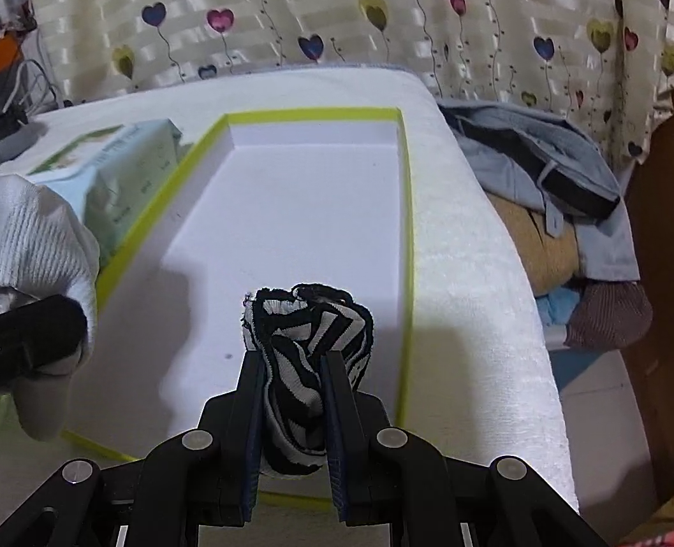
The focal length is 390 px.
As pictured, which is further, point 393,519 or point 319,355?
point 319,355

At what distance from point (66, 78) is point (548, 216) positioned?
0.852 meters

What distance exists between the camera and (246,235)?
243 mm

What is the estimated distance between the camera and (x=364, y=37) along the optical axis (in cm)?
62.5

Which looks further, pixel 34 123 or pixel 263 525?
pixel 34 123

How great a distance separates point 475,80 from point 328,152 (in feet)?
1.848

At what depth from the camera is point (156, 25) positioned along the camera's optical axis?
55.0 cm

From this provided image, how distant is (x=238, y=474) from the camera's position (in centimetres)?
7.1

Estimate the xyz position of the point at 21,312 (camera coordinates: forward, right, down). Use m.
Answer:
(0.081, -0.085, 0.011)

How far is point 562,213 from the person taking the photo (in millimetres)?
504

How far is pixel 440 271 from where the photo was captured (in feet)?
0.700

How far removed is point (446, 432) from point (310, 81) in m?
0.438

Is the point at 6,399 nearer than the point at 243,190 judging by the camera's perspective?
Yes

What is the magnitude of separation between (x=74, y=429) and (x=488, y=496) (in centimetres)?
18.1

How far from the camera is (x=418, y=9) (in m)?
0.560

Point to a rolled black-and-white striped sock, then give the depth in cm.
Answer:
(310, 341), 12.6 cm

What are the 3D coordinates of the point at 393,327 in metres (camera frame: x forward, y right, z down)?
(0.188, 0.027, 0.026)

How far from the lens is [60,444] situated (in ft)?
0.474
